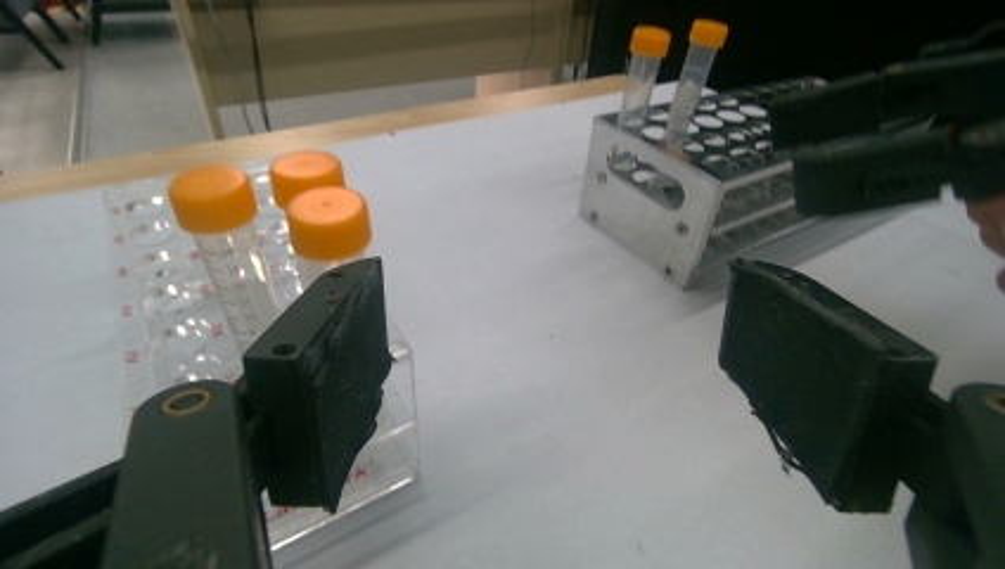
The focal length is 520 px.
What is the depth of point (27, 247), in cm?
30.6
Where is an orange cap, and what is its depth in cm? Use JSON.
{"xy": [212, 195], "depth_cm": 13.5}
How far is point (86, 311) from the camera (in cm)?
26.8
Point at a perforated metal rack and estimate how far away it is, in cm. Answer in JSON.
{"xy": [695, 205], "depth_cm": 28.3}
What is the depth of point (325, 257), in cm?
13.2
